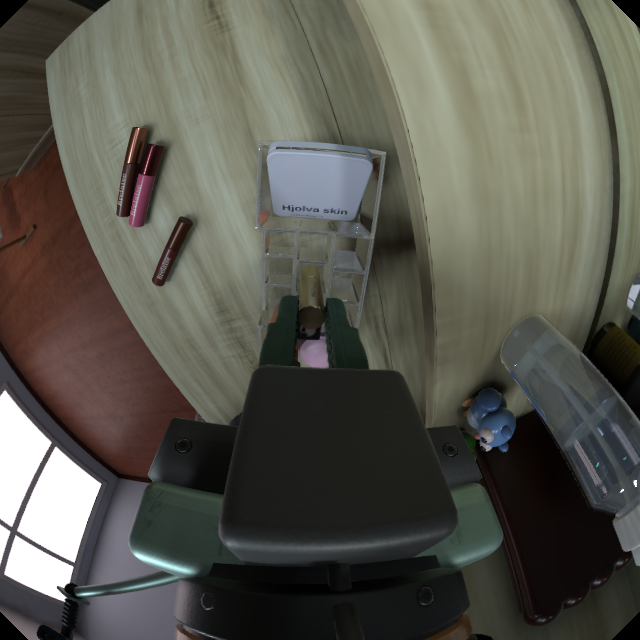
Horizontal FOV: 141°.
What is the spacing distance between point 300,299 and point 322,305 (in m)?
0.02

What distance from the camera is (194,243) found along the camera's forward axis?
23.3 centimetres

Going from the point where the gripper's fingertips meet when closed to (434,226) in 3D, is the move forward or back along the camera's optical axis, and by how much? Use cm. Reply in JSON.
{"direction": "back", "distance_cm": 8.3}

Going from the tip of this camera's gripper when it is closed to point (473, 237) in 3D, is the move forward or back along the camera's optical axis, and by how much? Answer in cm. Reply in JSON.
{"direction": "back", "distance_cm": 8.1}

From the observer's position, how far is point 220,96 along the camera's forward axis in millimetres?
159

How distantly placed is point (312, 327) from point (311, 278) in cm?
4.6

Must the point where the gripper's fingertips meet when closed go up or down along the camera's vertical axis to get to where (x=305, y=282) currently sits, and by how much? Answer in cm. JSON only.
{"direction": "up", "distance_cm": 2.0}

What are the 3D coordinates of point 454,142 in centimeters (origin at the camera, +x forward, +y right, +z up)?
(6.8, 4.7, 6.3)

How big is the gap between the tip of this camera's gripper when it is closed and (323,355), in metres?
0.08

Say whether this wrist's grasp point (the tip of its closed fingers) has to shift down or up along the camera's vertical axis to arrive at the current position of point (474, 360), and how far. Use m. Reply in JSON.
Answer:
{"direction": "down", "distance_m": 0.029}

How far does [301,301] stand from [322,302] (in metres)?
0.01

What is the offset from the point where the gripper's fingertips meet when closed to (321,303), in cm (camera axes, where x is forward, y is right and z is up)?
(-0.6, 0.6, 0.3)

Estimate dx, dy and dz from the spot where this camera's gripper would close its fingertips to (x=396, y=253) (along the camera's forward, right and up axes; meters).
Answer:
(0.077, 0.081, 0.058)

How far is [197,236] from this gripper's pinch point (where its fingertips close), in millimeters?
151

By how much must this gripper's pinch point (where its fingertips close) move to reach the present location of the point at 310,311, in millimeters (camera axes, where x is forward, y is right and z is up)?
(-12, 0, -2)

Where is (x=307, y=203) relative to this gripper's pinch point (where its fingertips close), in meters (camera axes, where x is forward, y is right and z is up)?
(0.024, -0.004, 0.085)

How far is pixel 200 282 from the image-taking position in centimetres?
25.5

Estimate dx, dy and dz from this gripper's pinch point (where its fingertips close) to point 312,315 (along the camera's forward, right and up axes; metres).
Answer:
(-0.011, 0.001, -0.005)

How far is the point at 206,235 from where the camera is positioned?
230 millimetres

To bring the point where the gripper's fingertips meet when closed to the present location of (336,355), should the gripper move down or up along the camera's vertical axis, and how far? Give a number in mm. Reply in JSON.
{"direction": "down", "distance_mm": 23}
